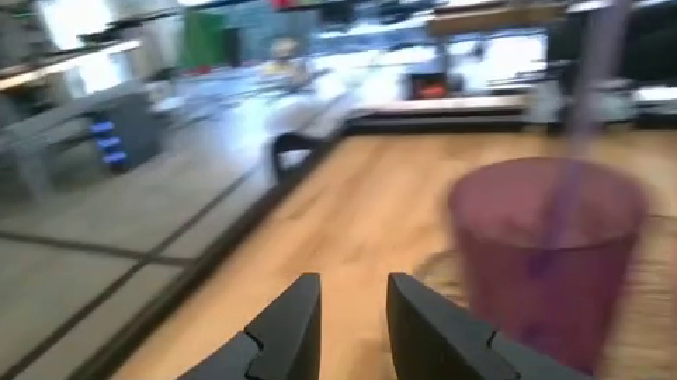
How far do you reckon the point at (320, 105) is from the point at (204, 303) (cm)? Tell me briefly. ~394.7 cm
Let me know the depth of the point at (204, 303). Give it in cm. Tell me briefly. 46.3 cm.
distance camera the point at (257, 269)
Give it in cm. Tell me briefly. Maybe 50.3 cm.
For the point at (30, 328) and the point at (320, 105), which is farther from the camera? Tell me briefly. The point at (320, 105) is the more distant one.
